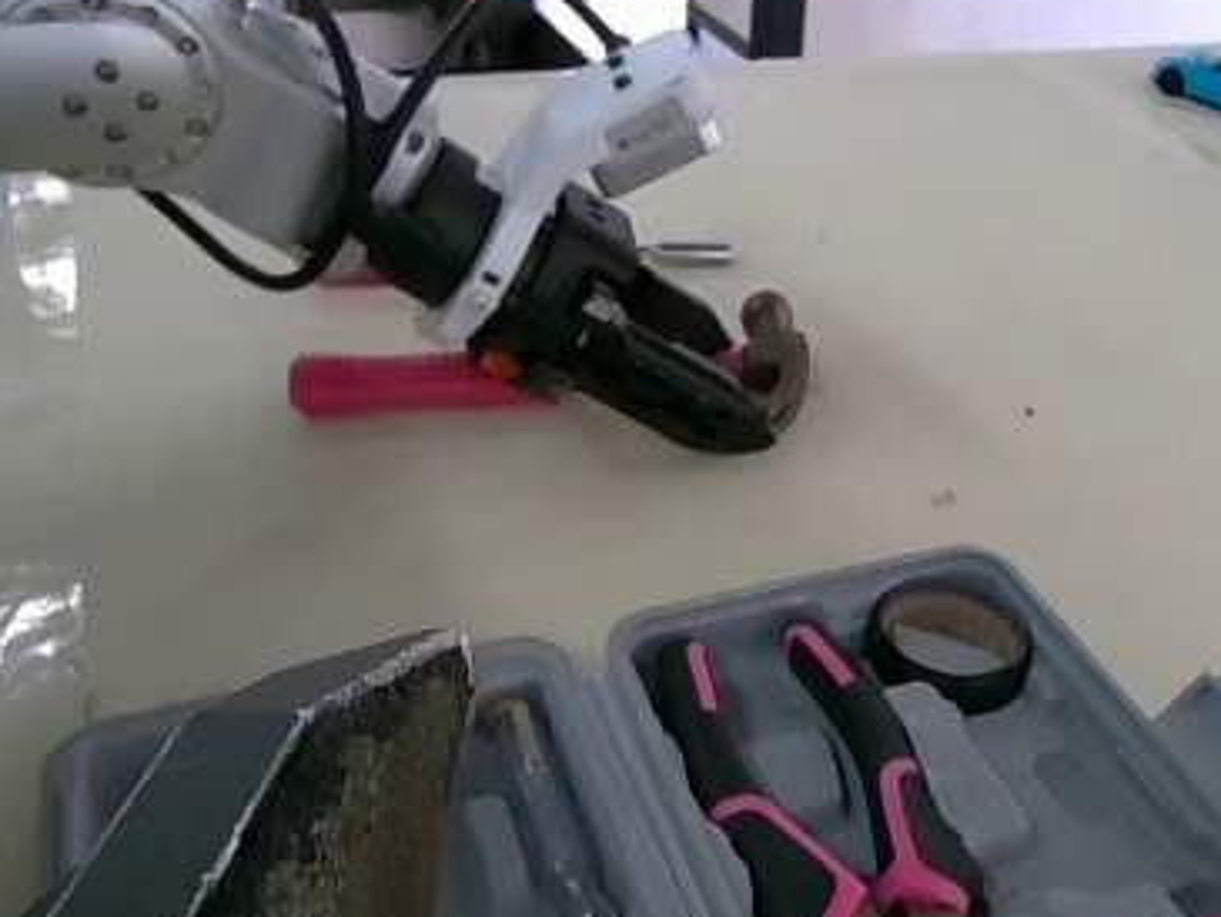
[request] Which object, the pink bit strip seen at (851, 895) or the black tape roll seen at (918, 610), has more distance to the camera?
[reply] black tape roll
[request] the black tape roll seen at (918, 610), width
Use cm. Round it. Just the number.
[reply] 4
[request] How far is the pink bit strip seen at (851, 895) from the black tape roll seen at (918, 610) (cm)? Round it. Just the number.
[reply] 10
